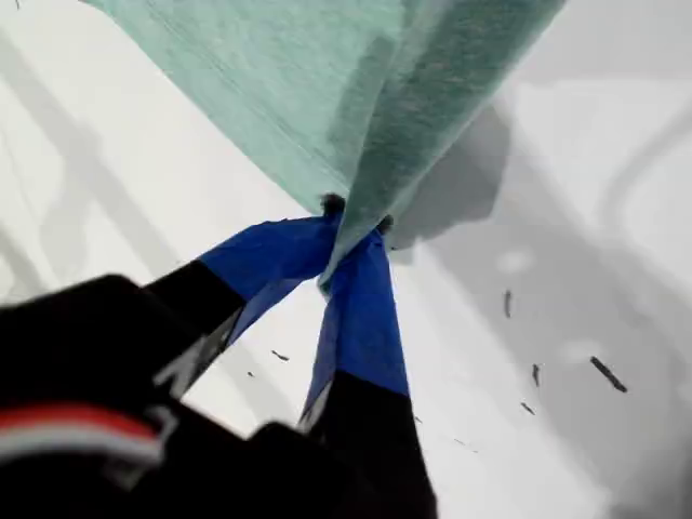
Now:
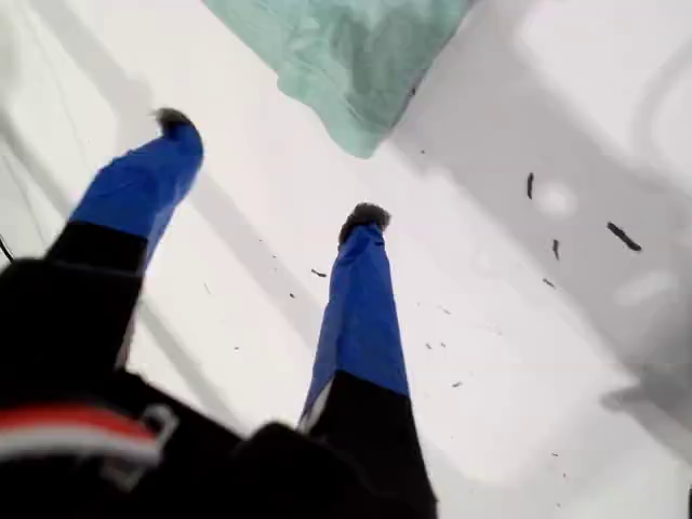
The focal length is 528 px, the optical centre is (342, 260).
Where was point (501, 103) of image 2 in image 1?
[485, 224]
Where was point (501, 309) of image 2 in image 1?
[475, 426]
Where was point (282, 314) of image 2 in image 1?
[240, 392]
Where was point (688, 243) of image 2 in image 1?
[679, 393]
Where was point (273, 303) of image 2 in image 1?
[229, 380]
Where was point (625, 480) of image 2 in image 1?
out of view
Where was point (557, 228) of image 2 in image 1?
[539, 357]
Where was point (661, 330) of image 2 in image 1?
[644, 471]
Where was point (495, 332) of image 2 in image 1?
[468, 447]
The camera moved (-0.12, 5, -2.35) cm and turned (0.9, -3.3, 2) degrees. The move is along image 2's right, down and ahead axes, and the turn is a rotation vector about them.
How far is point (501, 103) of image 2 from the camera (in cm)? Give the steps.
In image 1: (485, 224)
Lens distortion: small
With the camera's turn undone = (485, 224) rotated by (-0.9, 3.3, -2) degrees = (517, 226)
Parallax in y = 226 - 103 = 123 px
Pixels from centre = 226 - 260 = -34 px
Depth = (focal length · move down - pixels from centre · move ahead) / parallax = (528 · 5 - (-34) · (-2.35)) / 123 = (2640 - 79.9) / 123 = 2560.1 / 123 = 20.8 cm
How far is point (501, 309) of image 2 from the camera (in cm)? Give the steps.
In image 1: (475, 426)
Lens distortion: small
With the camera's turn undone = (475, 426) rotated by (-0.9, 3.3, -2) degrees = (515, 433)
Parallax in y = 433 - 309 = 124 px
Pixels from centre = 433 - 260 = 173 px
Depth = (focal length · move down - pixels from centre · move ahead) / parallax = (528 · 5 - 173 · (-2.35)) / 124 = (2640 - (-406.55)) / 124 = 3046.55 / 124 = 24.6 cm
